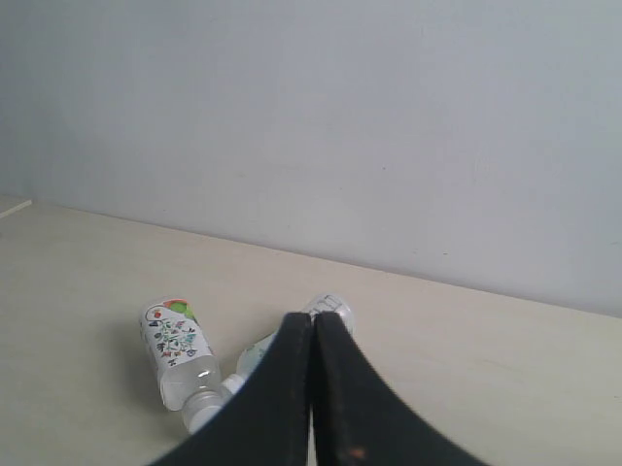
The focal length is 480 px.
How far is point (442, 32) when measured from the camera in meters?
0.567

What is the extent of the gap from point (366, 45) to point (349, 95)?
0.227 feet

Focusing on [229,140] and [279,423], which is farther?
[229,140]

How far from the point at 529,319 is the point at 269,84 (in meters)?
0.475

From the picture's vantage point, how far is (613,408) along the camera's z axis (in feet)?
1.640

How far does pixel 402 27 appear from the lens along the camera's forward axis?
1.909ft

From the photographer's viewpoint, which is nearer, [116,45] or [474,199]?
[474,199]

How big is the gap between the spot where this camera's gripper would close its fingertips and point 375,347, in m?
0.500

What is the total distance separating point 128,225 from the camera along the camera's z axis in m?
0.915

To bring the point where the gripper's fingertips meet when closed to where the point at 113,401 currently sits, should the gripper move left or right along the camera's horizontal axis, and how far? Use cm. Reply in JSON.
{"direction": "left", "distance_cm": 22.0}

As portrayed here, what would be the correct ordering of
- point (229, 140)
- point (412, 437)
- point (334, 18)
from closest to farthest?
point (412, 437) < point (334, 18) < point (229, 140)

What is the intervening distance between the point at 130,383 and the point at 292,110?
41.3cm

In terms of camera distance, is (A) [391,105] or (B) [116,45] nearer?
(A) [391,105]

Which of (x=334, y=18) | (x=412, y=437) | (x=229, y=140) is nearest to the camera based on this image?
(x=412, y=437)

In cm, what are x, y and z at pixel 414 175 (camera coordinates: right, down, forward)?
(14.5, -5.4, 66.2)

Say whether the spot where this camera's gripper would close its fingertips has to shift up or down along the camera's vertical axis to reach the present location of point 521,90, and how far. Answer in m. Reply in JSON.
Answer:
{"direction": "up", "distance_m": 0.177}

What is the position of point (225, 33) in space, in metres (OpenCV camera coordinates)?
(-0.118, -0.254, 0.678)

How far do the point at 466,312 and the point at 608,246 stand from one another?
0.192 meters

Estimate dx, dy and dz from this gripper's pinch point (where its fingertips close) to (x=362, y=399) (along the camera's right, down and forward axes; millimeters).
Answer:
(7, -3, -42)

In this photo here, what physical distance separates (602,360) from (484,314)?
139mm

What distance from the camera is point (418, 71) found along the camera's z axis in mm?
598

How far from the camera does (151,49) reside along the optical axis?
2.427 feet

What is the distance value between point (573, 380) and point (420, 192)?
288 millimetres

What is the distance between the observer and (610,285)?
62.6 centimetres

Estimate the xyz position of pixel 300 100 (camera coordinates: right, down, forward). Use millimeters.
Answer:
(-12, -161, 680)

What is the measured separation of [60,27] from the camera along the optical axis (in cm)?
78.8

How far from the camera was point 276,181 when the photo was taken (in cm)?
76.1
